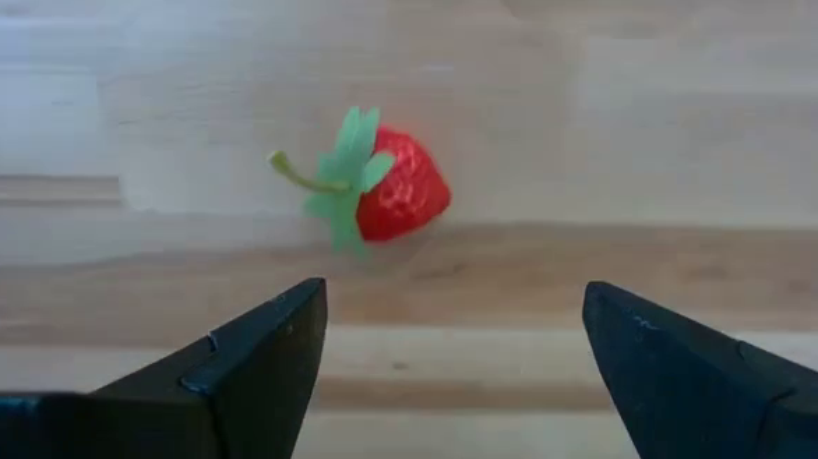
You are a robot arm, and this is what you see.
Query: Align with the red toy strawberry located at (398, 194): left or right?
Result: Left, no doubt.
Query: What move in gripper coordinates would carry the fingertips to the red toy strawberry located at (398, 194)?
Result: Shift 0.013 m to the left, 0.025 m up and 0.011 m forward.
